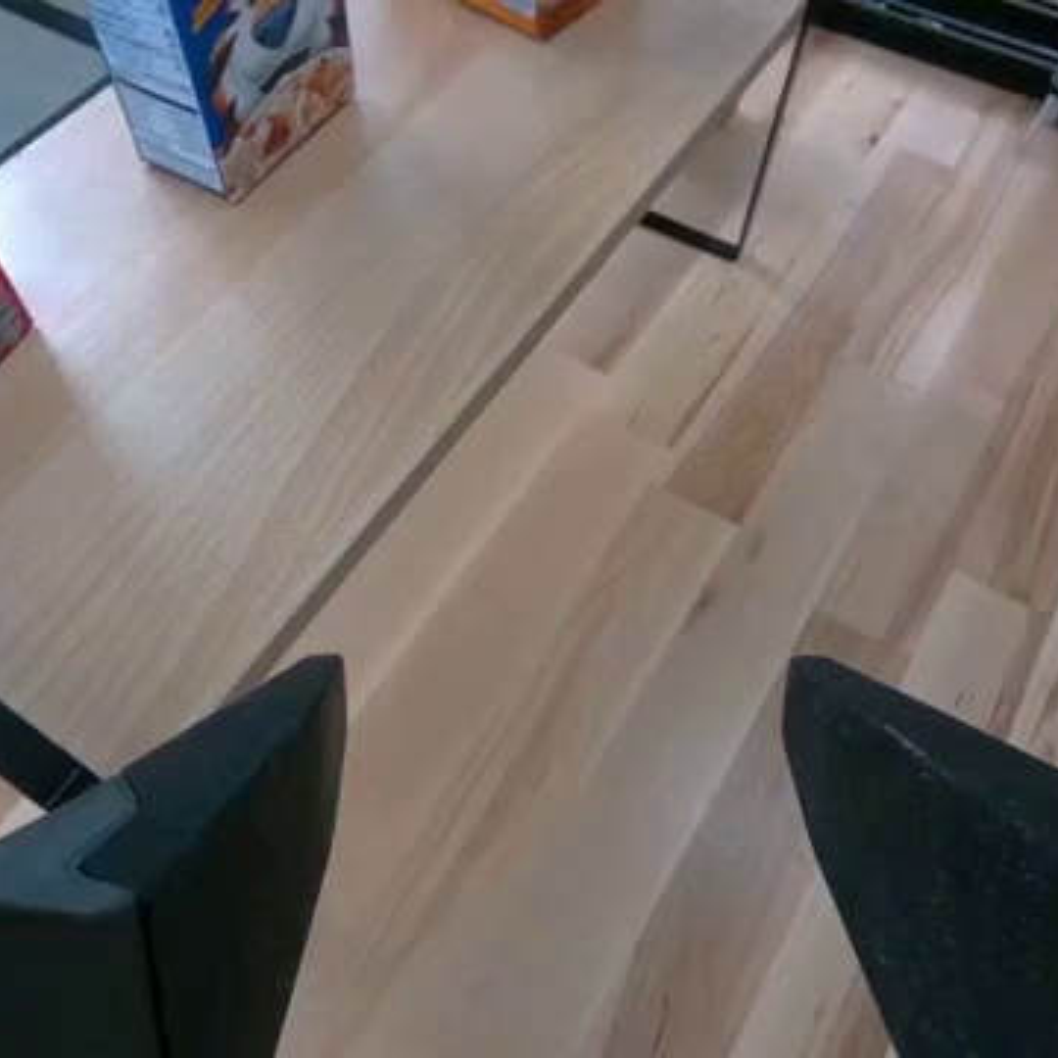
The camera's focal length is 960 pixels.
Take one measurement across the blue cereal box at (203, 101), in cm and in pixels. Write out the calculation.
True size ≈ 7.6 cm
Endpoints: (121, 101), (345, 101)
Size in pixels = 345 - 121 = 224 px
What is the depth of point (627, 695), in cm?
38.6
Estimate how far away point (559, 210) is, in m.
0.317
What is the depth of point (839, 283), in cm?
50.2
